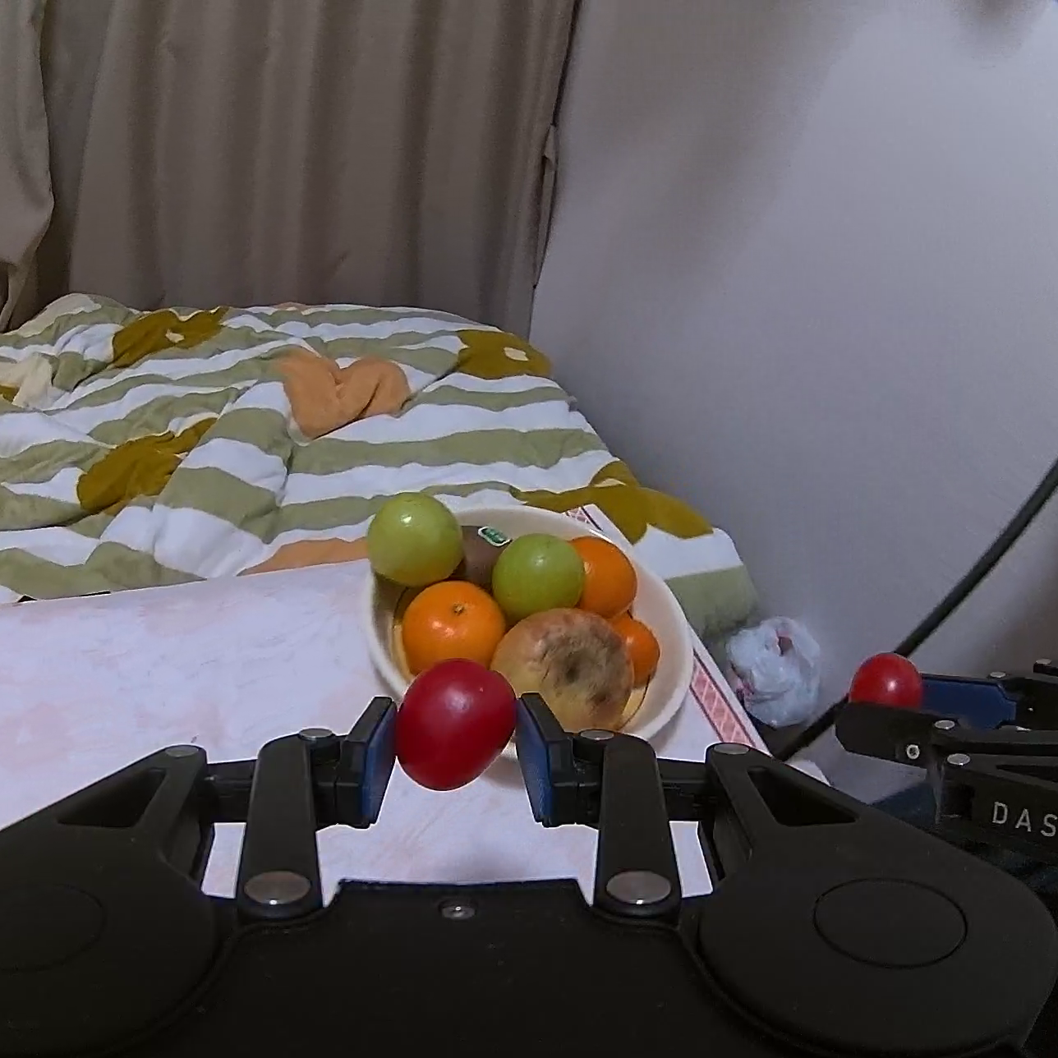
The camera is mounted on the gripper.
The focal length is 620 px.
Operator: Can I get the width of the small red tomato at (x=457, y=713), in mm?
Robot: 27 millimetres.
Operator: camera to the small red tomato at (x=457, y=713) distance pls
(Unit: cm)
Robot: 14.3 centimetres.
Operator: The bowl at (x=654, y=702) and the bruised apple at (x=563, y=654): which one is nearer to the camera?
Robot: The bruised apple.
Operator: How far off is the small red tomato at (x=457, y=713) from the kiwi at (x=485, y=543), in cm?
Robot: 23.9 centimetres.
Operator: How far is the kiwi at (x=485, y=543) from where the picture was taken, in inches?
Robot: 14.8 inches.
